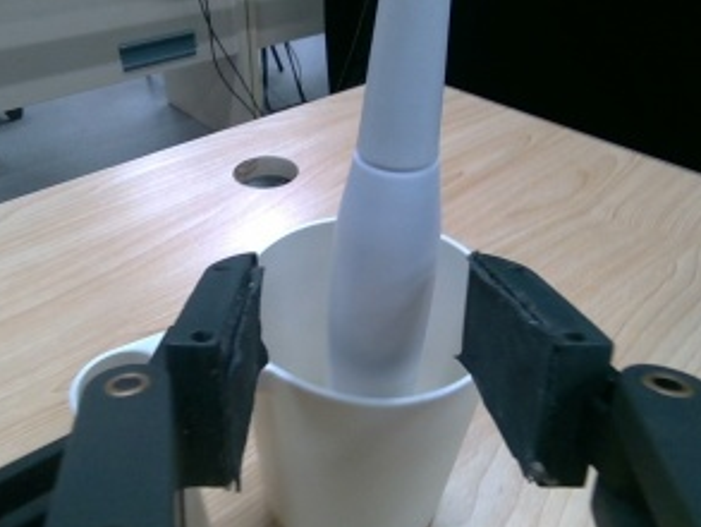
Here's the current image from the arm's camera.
- depth of the spot at pixel 41,49: 113cm
- the spot at pixel 563,142 or the spot at pixel 204,41 farther away: the spot at pixel 204,41
- depth reading for the spot at pixel 386,509: 16cm
- est. distance the spot at pixel 386,509 to the spot at pixel 238,51: 152cm
